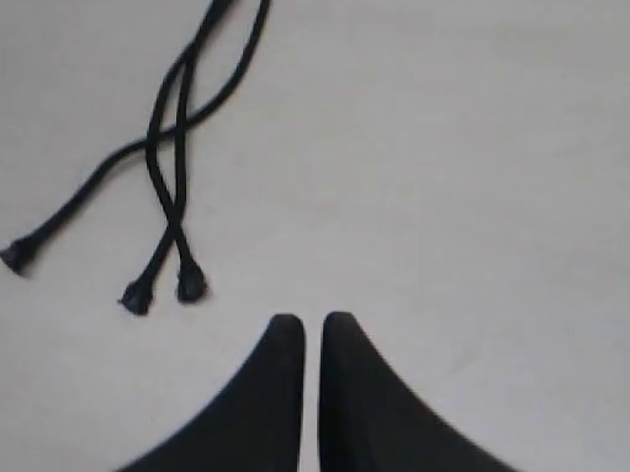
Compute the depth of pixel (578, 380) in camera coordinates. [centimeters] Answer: Roughly 33.0 centimeters
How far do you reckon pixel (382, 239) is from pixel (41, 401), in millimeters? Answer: Roughly 220 millimeters
